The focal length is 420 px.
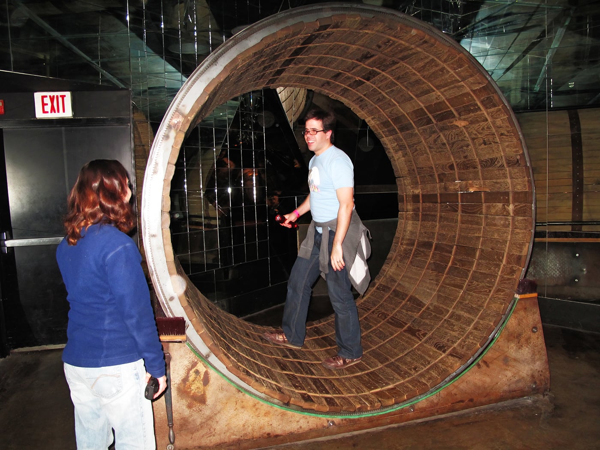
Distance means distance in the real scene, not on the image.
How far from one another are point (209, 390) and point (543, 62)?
208 inches

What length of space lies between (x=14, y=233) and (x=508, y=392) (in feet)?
15.6

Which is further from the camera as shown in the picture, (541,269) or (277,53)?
(541,269)

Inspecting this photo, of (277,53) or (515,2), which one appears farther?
(515,2)

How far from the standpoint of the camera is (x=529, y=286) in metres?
3.18

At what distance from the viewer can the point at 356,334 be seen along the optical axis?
3248 mm

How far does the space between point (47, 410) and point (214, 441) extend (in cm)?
151

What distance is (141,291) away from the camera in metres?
1.70

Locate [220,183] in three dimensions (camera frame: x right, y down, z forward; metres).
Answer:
(-0.96, -0.50, 5.06)

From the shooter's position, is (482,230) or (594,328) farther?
(594,328)

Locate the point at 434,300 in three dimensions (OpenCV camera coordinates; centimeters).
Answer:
(125, 70, 391)

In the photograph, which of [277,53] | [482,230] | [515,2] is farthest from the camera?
[515,2]

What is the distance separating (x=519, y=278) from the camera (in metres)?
3.20

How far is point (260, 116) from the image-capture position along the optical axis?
5.39 m

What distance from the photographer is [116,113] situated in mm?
4105

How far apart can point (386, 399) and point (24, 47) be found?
4599 mm

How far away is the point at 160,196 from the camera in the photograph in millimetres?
2195

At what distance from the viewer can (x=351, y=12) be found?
2586 mm

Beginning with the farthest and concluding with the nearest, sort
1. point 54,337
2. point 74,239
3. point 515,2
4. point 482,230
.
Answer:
1. point 515,2
2. point 54,337
3. point 482,230
4. point 74,239

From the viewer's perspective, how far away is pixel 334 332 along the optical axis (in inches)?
158

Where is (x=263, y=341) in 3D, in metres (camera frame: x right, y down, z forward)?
(-0.31, 0.98, 3.53)

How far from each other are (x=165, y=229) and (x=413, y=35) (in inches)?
80.6

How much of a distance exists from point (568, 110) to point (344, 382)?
4.35 metres
